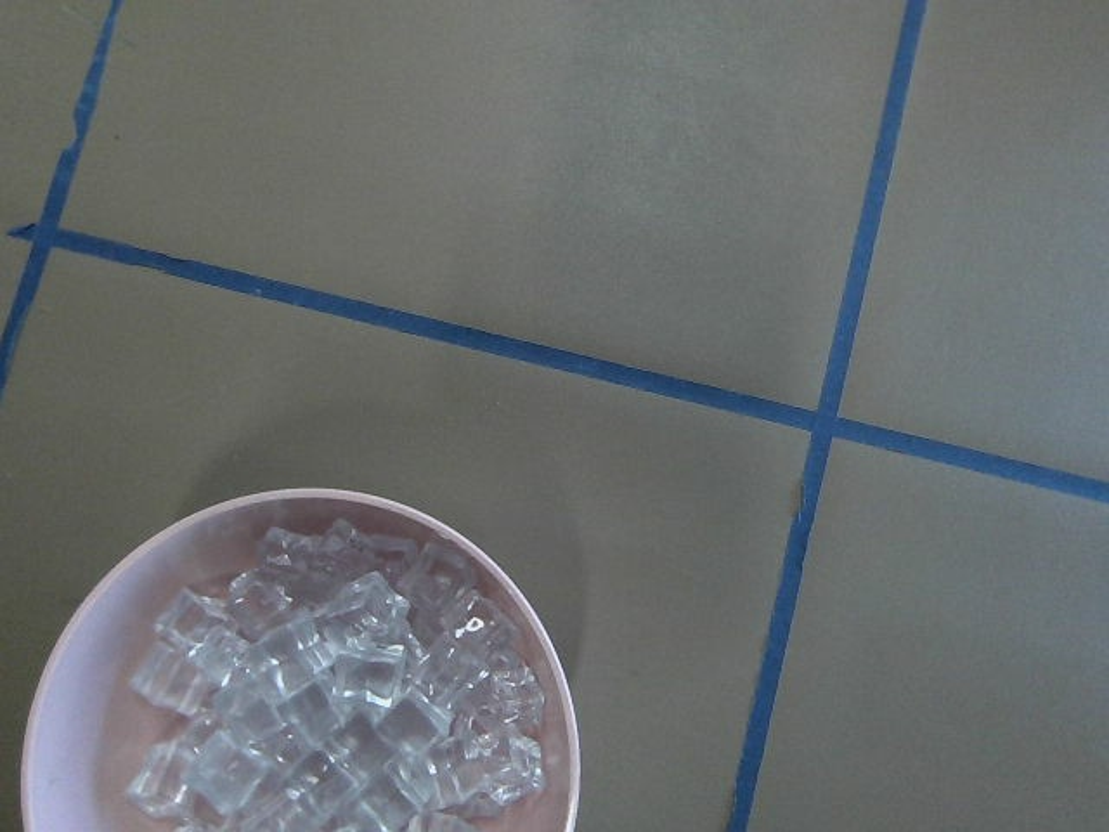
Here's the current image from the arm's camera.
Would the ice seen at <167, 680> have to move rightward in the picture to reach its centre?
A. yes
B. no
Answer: A
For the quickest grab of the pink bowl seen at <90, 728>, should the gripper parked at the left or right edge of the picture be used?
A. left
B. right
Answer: A
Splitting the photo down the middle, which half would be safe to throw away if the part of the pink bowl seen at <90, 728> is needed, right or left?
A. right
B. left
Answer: A
